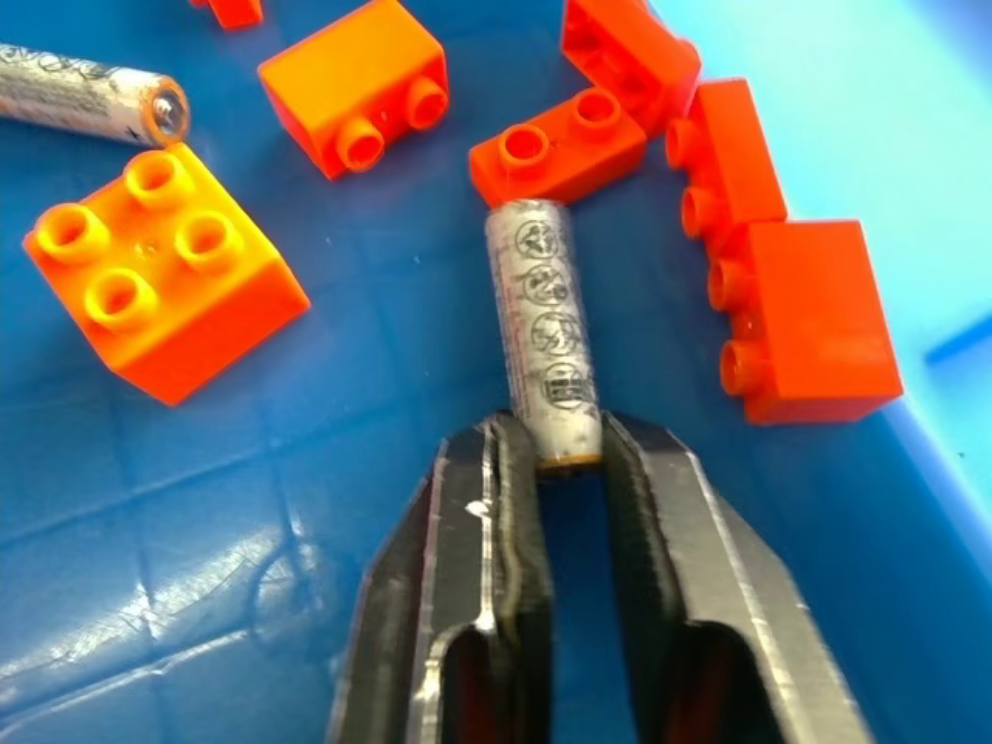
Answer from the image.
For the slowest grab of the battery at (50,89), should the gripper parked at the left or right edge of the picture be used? right
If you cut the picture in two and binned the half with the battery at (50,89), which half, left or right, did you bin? left
